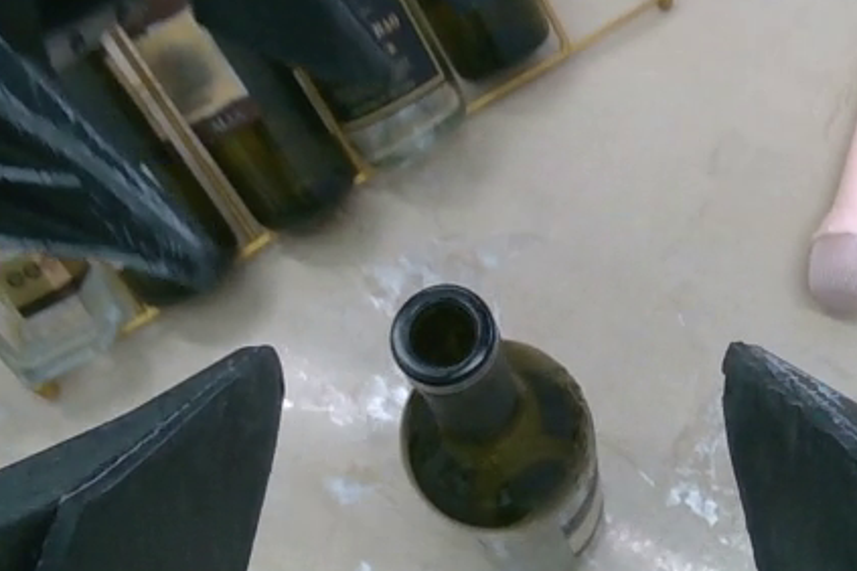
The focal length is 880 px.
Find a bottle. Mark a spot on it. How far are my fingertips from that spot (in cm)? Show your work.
Where the fingertips would meet: pixel (493, 413), depth ≈ 14.8 cm
Bottle: pixel (503, 438), depth ≈ 30.0 cm
Ahead = object depth - fingertip depth = 30.0 - 14.8 = 15.2 cm
Right of the fingertips ≈ 0.1 cm
Down from the fingertips ≈ 3.6 cm
Straight-line distance = √(ahead² + right² + down²) = √(15.2² + 0.1² + 3.6²) = 15.6 cm
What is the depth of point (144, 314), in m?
0.571
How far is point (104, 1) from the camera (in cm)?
26.9
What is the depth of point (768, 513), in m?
0.127
